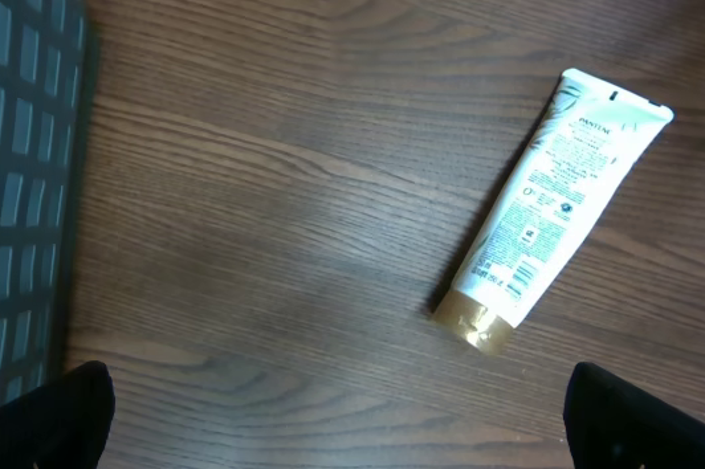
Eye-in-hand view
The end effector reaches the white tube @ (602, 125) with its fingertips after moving 0.183 m to the right, 0.012 m up and 0.221 m forward.
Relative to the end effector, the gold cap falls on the right.
